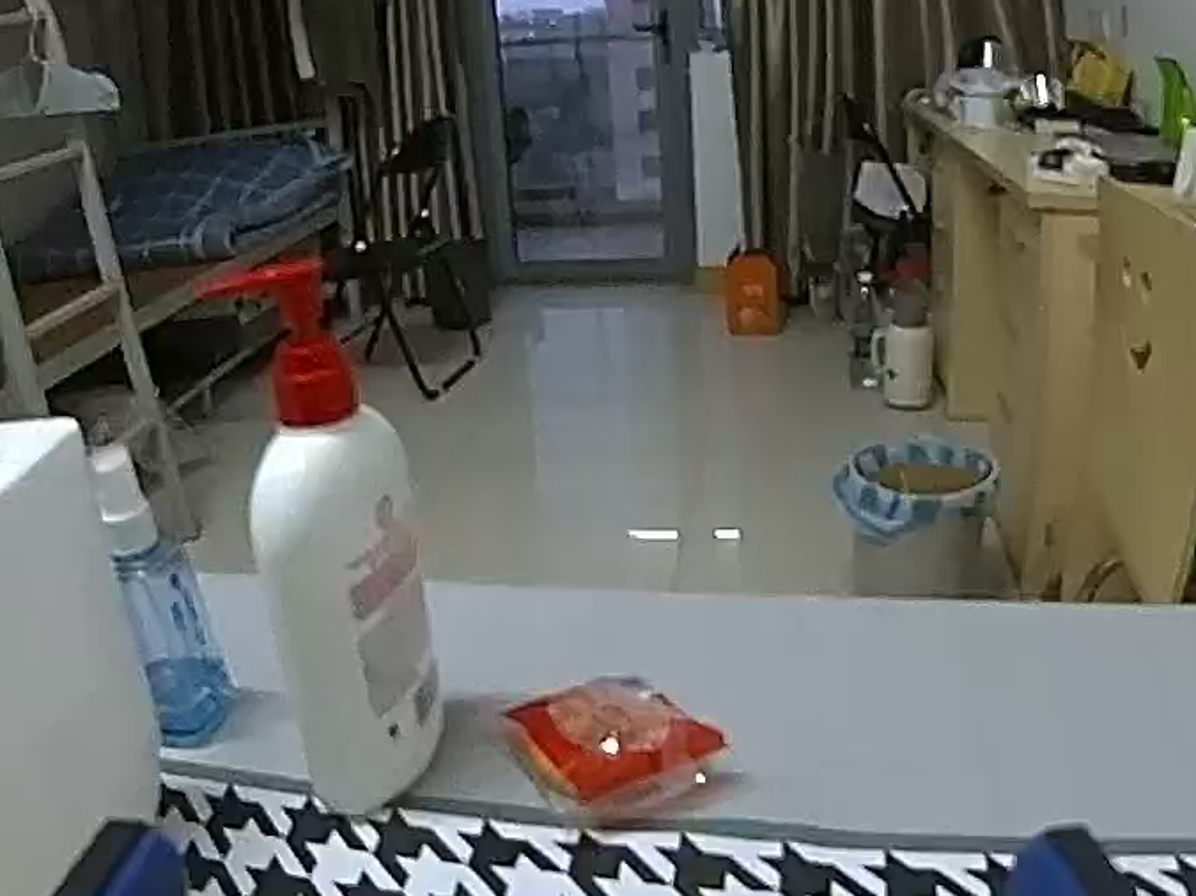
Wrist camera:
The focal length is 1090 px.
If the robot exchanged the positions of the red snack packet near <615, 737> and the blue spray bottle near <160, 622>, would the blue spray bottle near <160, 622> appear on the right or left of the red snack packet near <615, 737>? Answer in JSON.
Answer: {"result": "right"}
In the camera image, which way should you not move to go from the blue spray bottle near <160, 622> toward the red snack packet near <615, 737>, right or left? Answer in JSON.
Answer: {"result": "left"}
